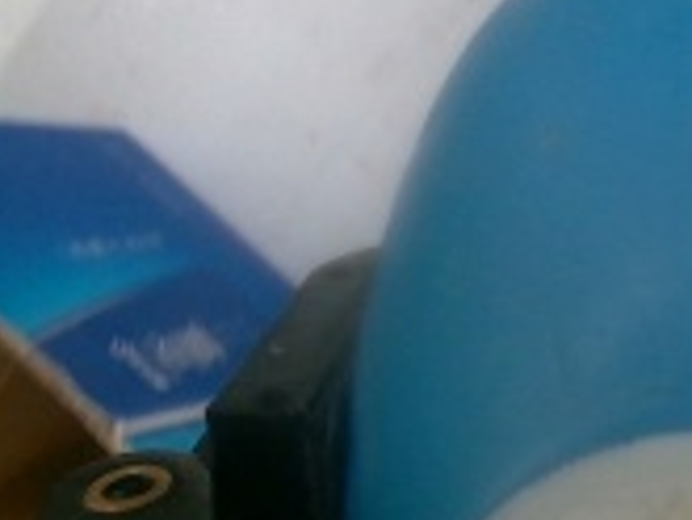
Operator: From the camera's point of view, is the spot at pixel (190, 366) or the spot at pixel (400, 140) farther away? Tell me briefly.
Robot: It would be the spot at pixel (400, 140).
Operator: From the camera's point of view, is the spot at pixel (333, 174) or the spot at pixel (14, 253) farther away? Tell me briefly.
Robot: It would be the spot at pixel (333, 174).
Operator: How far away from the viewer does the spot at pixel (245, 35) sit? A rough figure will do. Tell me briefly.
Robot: Roughly 0.42 m.
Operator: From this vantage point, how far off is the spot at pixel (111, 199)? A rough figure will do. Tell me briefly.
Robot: Around 0.39 m.
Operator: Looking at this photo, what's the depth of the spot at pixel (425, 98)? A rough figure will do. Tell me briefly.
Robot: 0.39 m from the camera.
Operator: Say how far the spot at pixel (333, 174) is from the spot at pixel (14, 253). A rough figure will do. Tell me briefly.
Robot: Roughly 0.14 m in a straight line.
